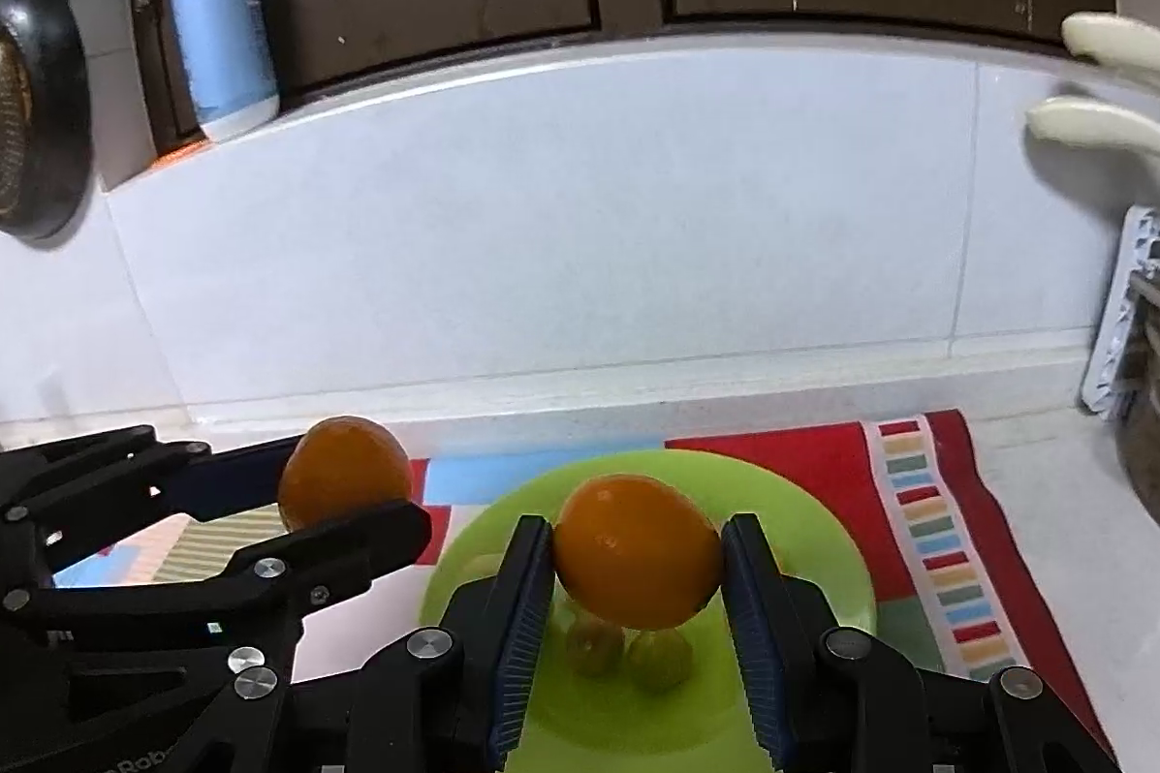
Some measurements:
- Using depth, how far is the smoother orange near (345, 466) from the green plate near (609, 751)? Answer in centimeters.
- About 16.5 cm apart.
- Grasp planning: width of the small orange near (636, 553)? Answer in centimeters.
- Roughly 3.4 cm.
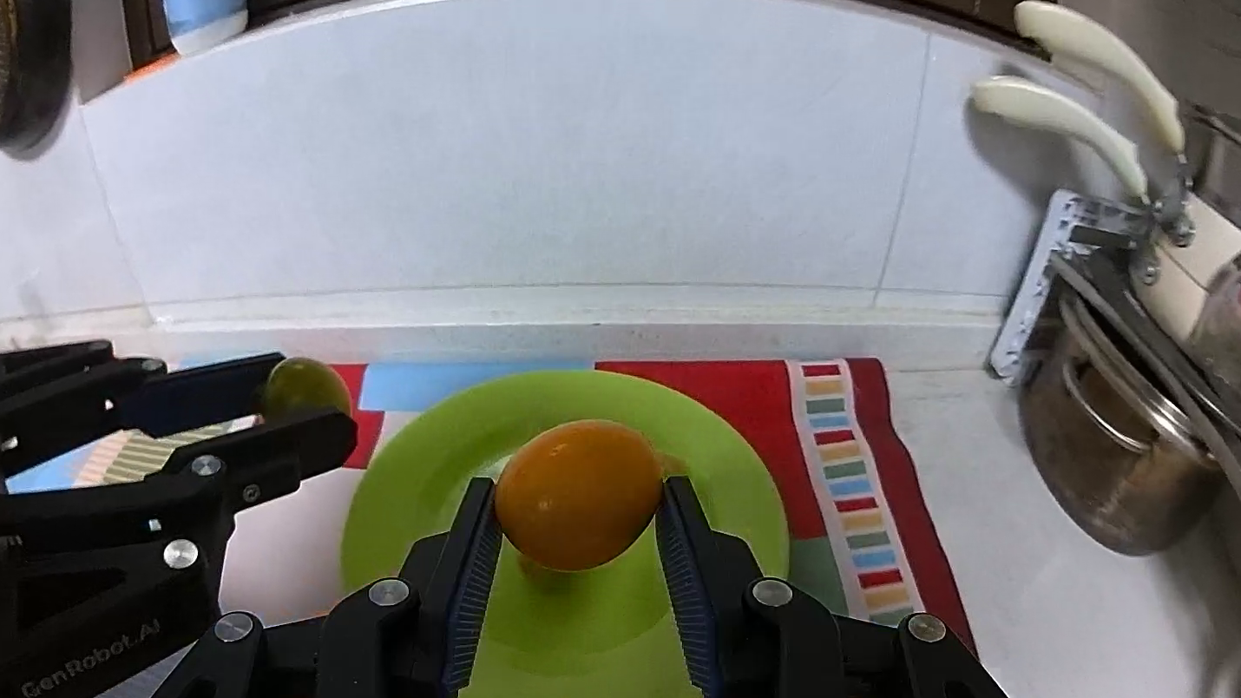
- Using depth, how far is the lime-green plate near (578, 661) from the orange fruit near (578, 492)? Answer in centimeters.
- About 14.5 cm apart.
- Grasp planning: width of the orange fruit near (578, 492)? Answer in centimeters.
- Roughly 3.6 cm.
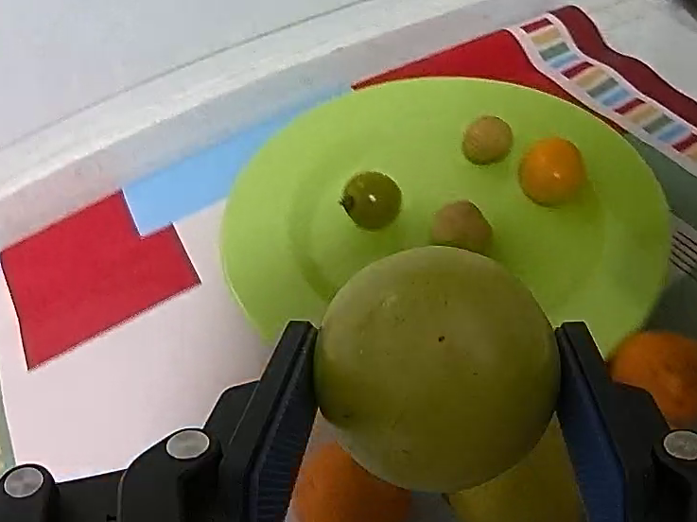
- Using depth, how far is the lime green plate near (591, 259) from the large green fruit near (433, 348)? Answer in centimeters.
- About 18.9 cm apart.
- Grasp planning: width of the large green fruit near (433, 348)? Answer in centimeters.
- Roughly 4.3 cm.
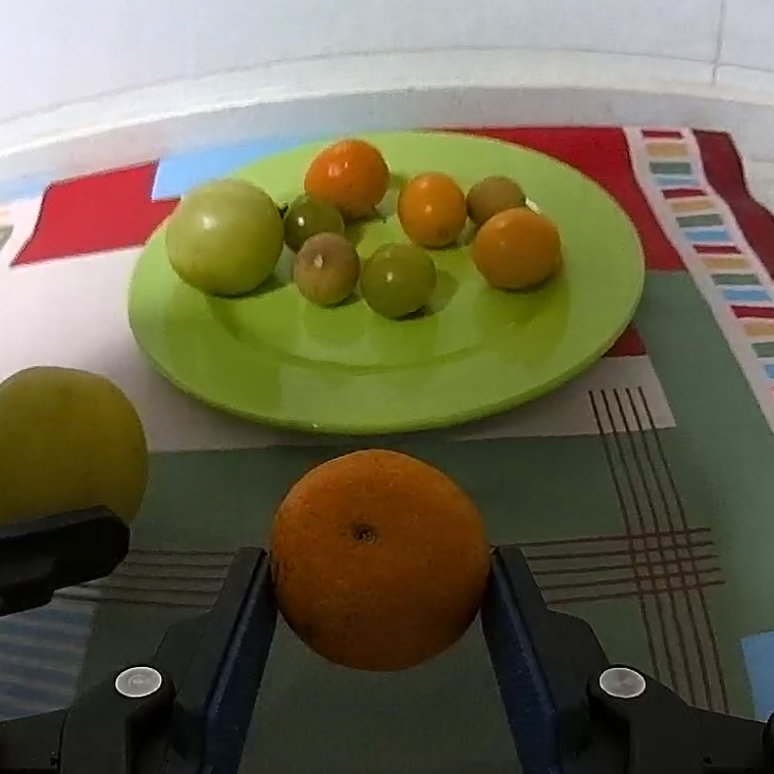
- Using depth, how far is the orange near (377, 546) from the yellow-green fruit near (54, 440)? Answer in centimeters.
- About 8.1 cm apart.
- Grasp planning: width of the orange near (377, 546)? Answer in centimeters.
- Roughly 3.7 cm.
